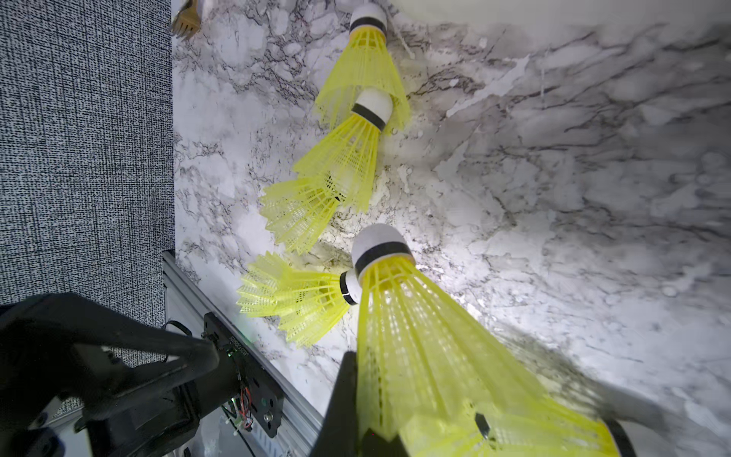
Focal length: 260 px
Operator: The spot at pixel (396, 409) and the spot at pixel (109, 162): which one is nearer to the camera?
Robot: The spot at pixel (396, 409) is closest.
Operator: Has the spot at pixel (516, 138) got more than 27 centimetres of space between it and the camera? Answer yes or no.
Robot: No.
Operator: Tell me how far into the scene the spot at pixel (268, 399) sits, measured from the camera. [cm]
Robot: I'd estimate 32.1 centimetres.
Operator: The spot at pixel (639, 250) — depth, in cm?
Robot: Looks like 12.1 centimetres.
